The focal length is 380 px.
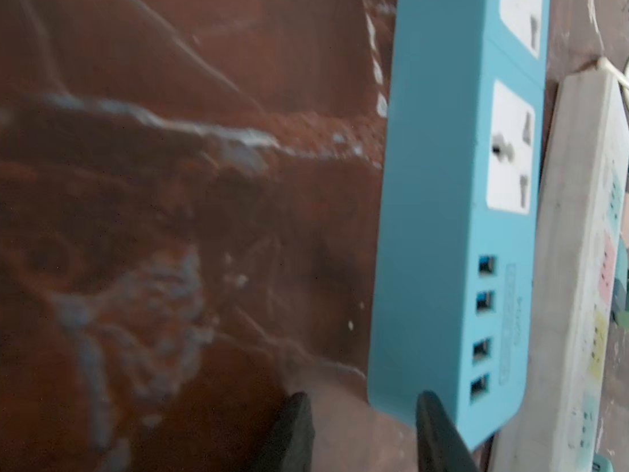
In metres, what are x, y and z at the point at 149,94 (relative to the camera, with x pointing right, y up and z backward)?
(-0.030, 0.025, -0.073)

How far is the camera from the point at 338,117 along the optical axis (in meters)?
0.103

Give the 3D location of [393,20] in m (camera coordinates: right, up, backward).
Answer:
(0.025, 0.064, -0.113)

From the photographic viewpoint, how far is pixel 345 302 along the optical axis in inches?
4.40

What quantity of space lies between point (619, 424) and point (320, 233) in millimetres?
545

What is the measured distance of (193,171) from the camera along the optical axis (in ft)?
0.262

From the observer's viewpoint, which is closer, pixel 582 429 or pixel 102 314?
pixel 102 314

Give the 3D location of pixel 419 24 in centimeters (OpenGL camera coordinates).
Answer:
(3.2, 6.0, -10.7)

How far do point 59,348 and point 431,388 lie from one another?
8.3 cm

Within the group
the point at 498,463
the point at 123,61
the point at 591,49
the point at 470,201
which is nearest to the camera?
the point at 123,61

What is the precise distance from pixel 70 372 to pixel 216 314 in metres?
0.025

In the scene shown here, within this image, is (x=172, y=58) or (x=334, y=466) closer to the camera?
(x=172, y=58)

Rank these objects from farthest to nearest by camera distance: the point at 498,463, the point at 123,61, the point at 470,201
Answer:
the point at 498,463 > the point at 470,201 > the point at 123,61

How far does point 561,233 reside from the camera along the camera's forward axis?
0.190m

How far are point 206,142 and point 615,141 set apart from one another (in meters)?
0.243

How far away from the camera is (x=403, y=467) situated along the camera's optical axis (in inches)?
5.46

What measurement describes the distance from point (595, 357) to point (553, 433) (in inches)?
2.48

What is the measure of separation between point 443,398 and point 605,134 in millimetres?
181

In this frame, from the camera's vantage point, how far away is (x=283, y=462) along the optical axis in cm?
7.6

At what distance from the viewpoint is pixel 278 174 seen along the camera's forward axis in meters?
0.093

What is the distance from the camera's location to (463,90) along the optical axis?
9.7cm

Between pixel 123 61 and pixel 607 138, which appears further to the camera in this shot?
pixel 607 138

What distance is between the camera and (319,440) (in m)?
0.110
